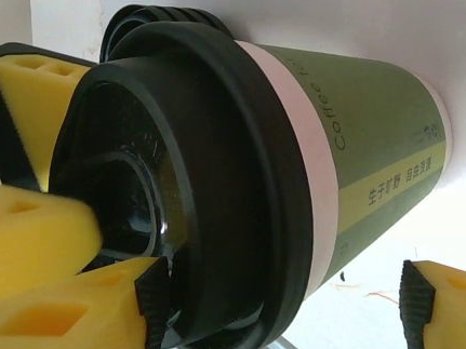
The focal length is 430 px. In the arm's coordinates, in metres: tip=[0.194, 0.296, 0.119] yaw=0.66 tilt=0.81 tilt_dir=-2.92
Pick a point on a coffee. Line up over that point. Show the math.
Coffee: at (293, 160)
Spot straight below the gripper: (286, 279)
Offset right in the picture ~ 0.002 m
Offset up in the picture ~ 0.027 m
Picture right, in the arm's axes = (cos(yaw), sin(yaw)) = (cos(0.66), sin(0.66)) = (0.790, 0.613)
Picture up, in the arm's axes = (-sin(yaw), cos(yaw)) = (-0.613, 0.790)
Move = offset right * picture right + offset up * picture up = 0.002 * (0.790, 0.613) + 0.027 * (-0.613, 0.790) = (-0.015, 0.023) m
New position = tip + move = (0.194, 0.296) + (-0.015, 0.023) = (0.179, 0.319) m
Distance to move = sqrt((-0.015)**2 + 0.023**2) = 0.027 m
Lined up before moving (within 0.02 m)? 0.027 >= 0.02, so no
